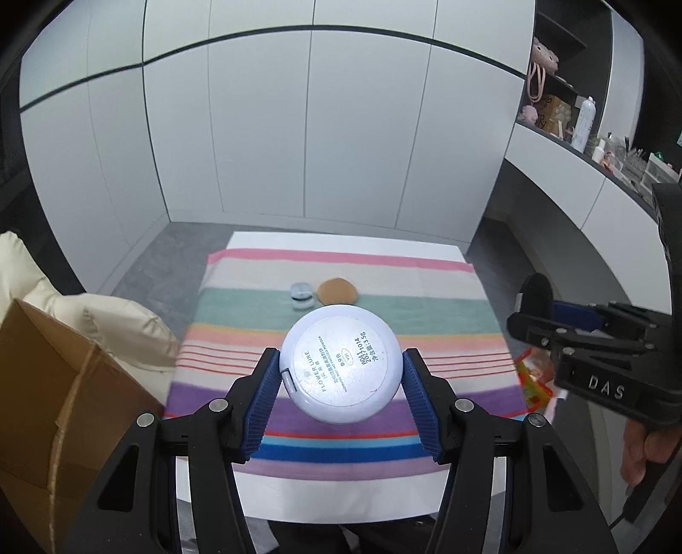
Between the counter @ (341, 499) and the striped cloth @ (341, 430), the object deeper in the scene is the striped cloth.
The distance from the camera to the cream padded jacket @ (115, 328) comes out to 31.2 cm.
The camera is separated from the surface at (529, 328) by 13.5 cm.
From the look of it, the round white compact @ (341, 362) is 10.9 cm from the camera.
Going straight from the round white compact @ (341, 362) to the counter @ (341, 499) covers 25.3 cm.
The distance from the camera to the surface at (438, 136) is 92.6 cm.
In this image, the depth of the surface at (235, 242) is roughly 54.3 cm.
From the viewpoint of this photo, the surface at (296, 216) is 131.7 cm away.
